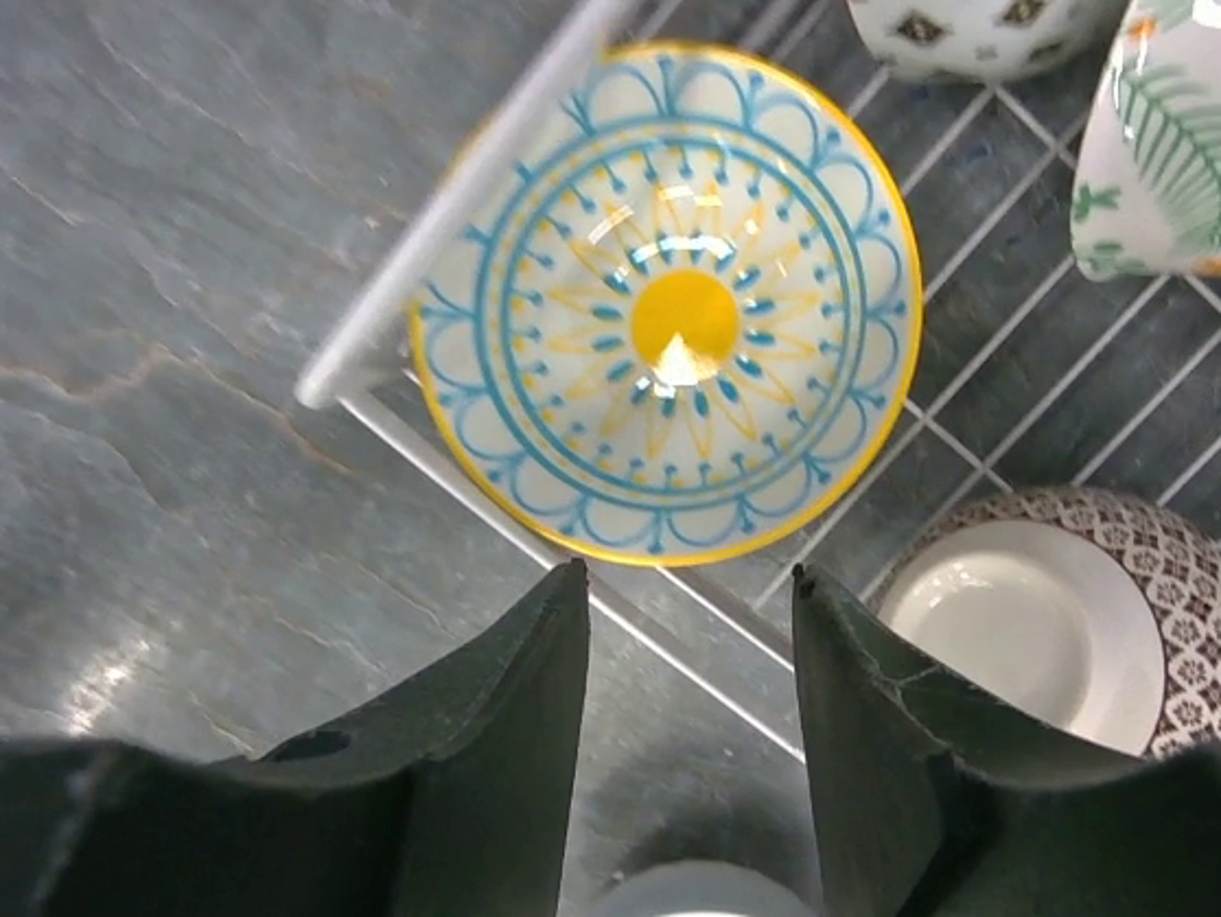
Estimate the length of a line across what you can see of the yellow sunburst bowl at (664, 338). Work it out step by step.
Physical size ≈ 12.1 cm
Edges: (531, 527), (837, 110)
Apparent size = √((837 − 531)² + (527 − 110)²) = 517 px
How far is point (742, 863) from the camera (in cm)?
35.7
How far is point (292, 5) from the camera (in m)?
0.275
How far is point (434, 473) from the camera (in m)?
0.314
